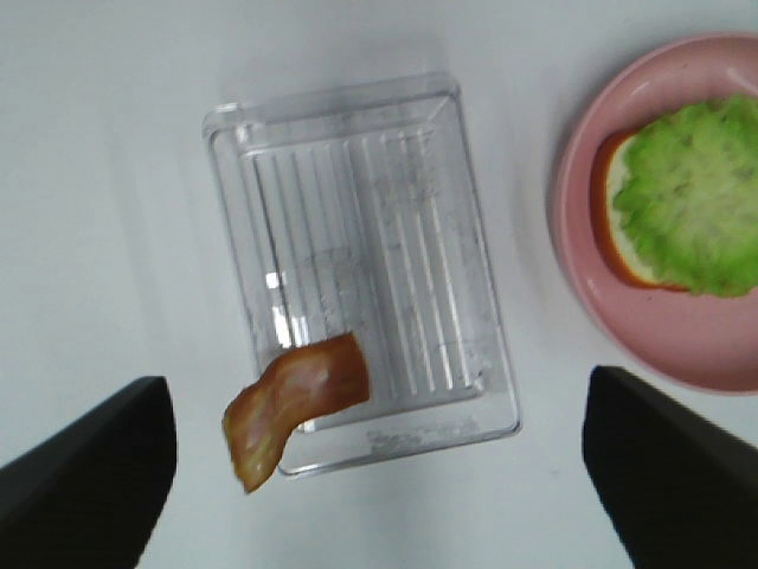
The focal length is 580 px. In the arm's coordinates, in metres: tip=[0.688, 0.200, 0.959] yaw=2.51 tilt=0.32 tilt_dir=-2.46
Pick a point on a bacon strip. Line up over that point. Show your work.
Bacon strip: at (296, 398)
Where the gripper would land: (335, 291)
Gap right in the image ≈ -0.022 m
Gap up in the image ≈ -0.061 m
Image right, in the arm's axes = (cos(yaw), sin(yaw)) = (cos(2.51), sin(2.51)) = (-0.807, 0.590)
Image up, in the arm's axes = (-sin(yaw), cos(yaw)) = (-0.590, -0.807)
Move = gap right · image right + gap up · image up = -0.022 · (-0.807, 0.590) + (-0.061) · (-0.590, -0.807) = (0.054, 0.036) m
Goal = tip + move = (0.688, 0.200) + (0.054, 0.036) = (0.742, 0.236) m
Length of the move = √(0.054² + 0.036²) = 0.065 m
Lined up before the move (within 0.02 m)? 0.065 ≥ 0.02, so no
